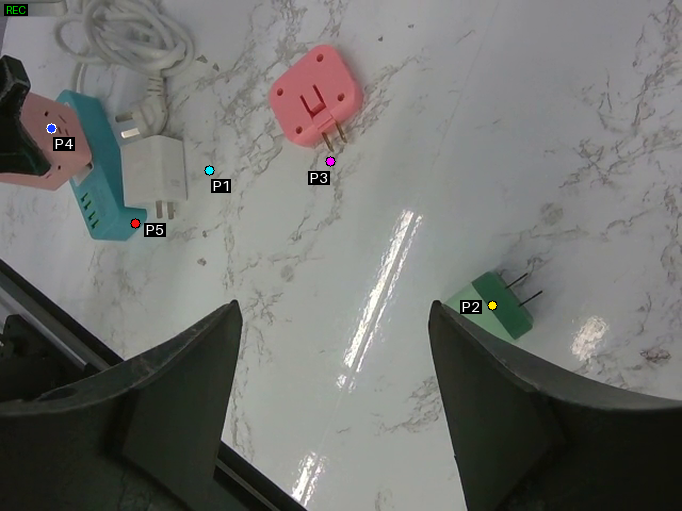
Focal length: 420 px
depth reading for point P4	0.345 metres
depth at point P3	0.317 metres
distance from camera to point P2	0.241 metres
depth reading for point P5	0.402 metres
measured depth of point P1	0.372 metres
